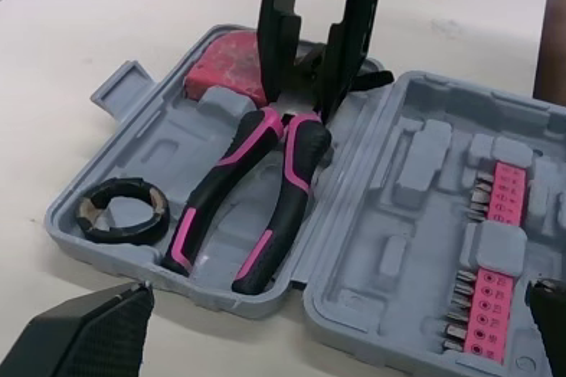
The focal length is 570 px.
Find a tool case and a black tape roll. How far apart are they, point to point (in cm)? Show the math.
Tool case: at (388, 235), depth ≈ 27.4 cm
Black tape roll: at (131, 187), depth ≈ 28.0 cm
Gap across the image ≈ 12.8 cm
Depth gap = 28.0 - 27.4 = 0.6 cm
Total distance = √(gap across the image² + depth gap²) = √(12.8² + 0.6²) = 12.8 cm
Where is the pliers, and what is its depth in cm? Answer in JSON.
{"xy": [259, 133], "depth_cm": 28.4}
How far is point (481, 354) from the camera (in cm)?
22.4
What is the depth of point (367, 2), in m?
0.282
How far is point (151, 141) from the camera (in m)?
0.311
